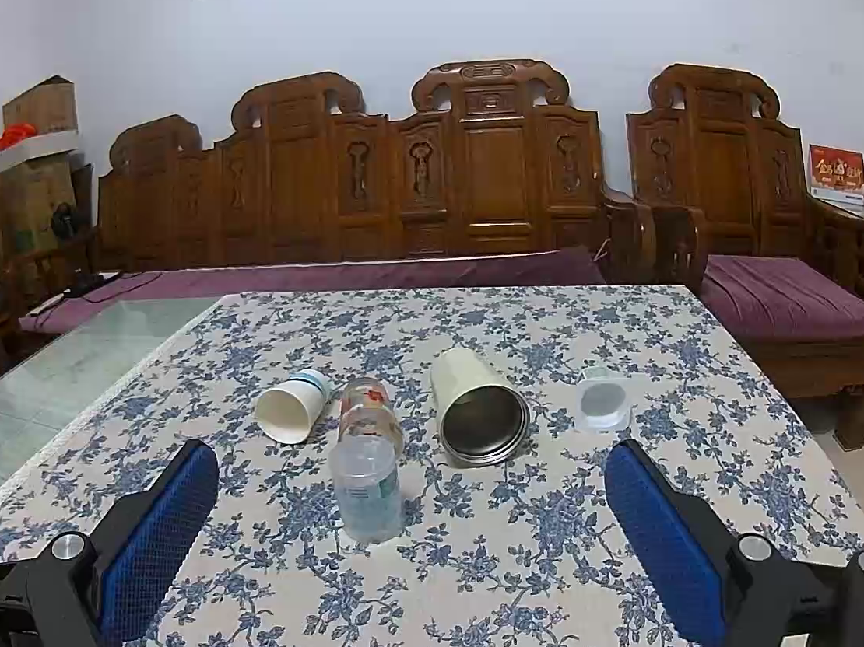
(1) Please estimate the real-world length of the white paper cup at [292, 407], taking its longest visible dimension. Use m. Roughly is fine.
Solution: 0.10 m
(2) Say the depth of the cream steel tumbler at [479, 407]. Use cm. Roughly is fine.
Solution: 49 cm
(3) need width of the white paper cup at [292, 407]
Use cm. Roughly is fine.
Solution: 6 cm
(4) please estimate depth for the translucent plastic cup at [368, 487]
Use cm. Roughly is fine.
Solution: 36 cm
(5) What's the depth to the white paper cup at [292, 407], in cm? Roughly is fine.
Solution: 51 cm
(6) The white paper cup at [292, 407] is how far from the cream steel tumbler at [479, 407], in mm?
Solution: 203 mm
